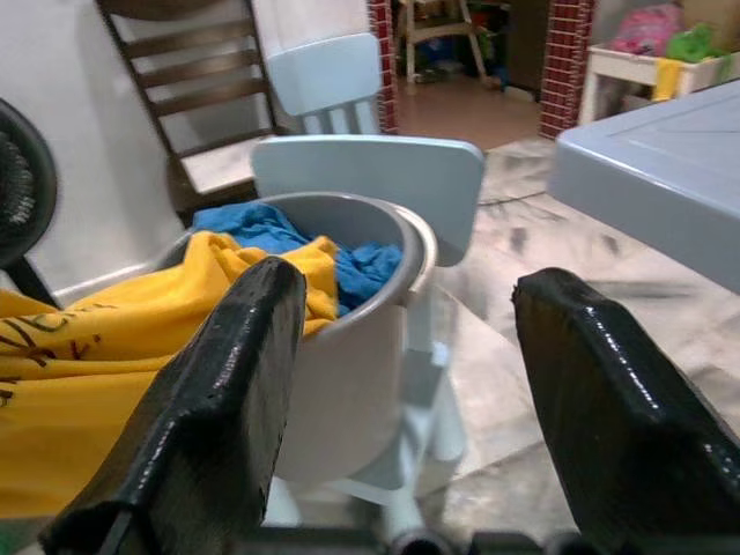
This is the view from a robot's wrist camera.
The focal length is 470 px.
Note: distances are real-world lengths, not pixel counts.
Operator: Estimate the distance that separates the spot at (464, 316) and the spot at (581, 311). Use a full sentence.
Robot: In the real scene, the spot at (464, 316) and the spot at (581, 311) are separated by 120.7 cm, point to point.
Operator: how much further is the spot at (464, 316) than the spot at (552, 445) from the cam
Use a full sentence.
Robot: The distance from the camera to the spot at (464, 316) exceeds that to the spot at (552, 445) by 117.2 cm.
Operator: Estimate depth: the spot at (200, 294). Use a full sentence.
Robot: By my estimate, the spot at (200, 294) is 33.2 cm from the camera.
